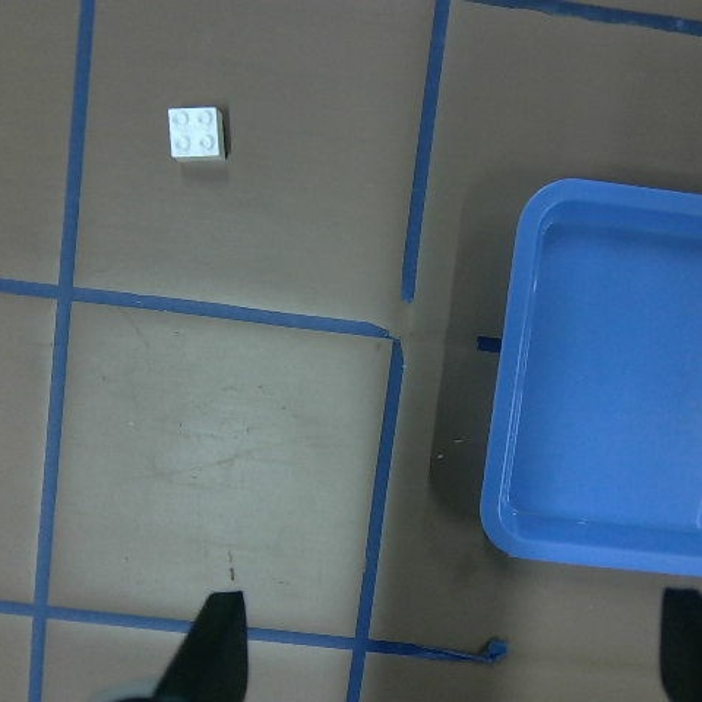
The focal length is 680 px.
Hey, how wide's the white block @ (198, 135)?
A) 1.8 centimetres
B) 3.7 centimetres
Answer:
B) 3.7 centimetres
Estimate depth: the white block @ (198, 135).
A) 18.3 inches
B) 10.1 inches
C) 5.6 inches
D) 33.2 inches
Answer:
A) 18.3 inches
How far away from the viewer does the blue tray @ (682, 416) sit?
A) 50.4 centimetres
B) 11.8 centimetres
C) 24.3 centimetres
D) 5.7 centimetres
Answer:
A) 50.4 centimetres
